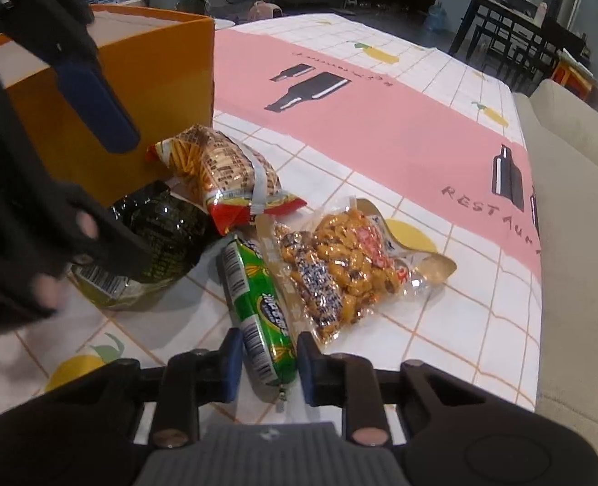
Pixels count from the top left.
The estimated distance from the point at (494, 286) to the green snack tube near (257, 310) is 179 millimeters.
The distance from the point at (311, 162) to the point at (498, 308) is 186 millimeters.
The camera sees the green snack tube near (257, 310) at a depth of 156 millimeters.
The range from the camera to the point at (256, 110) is 330 millimeters.
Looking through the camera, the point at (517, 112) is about 573 millimeters away.
